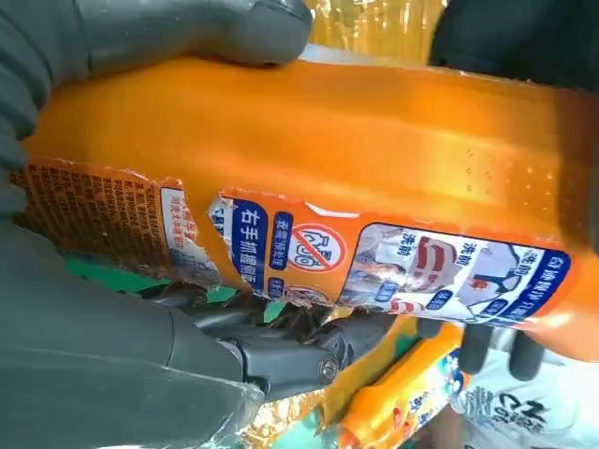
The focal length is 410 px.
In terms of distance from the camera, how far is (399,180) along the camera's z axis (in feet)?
0.277

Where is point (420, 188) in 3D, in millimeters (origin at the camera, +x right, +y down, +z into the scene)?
(25, -8, 84)

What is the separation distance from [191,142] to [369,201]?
40 mm

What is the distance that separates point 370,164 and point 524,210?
0.114 ft

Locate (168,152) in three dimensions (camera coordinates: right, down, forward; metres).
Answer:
(-0.028, -0.016, 0.088)

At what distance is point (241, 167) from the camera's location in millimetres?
87

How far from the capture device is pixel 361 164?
8.5cm

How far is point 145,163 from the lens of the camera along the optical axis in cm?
8.9

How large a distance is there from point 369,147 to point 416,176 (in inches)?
0.46

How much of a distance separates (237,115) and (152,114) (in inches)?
0.76

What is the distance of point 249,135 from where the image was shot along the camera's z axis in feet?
0.284

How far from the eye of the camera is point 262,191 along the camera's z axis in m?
0.087

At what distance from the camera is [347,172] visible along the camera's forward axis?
0.279 ft

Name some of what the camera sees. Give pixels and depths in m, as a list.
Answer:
- labelled bottle (326, 151): 0.085 m

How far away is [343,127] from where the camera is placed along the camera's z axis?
0.085 metres
